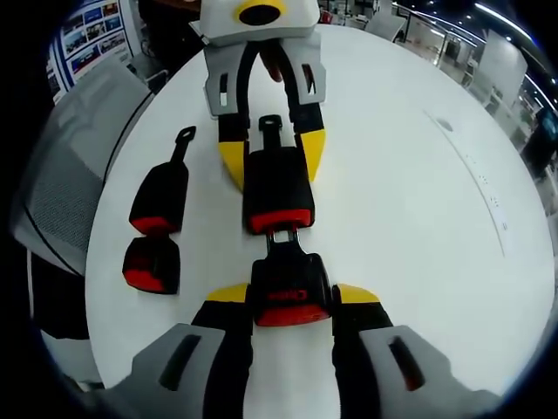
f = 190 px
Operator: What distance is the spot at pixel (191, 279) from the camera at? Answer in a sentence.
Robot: It's about 5.1 inches away.
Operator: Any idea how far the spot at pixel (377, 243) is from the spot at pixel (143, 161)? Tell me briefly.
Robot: Best guess: 12.0 inches.
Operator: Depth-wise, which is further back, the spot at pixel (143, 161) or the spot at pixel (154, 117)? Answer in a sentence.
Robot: It would be the spot at pixel (154, 117).
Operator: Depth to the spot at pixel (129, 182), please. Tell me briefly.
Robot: 7.3 inches from the camera.
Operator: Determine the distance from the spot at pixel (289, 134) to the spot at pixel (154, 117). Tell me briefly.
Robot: Best guess: 11.3 inches.
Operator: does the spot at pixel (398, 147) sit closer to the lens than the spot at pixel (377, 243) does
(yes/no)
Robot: no
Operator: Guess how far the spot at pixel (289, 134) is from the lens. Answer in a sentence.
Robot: The depth is 7.8 inches.
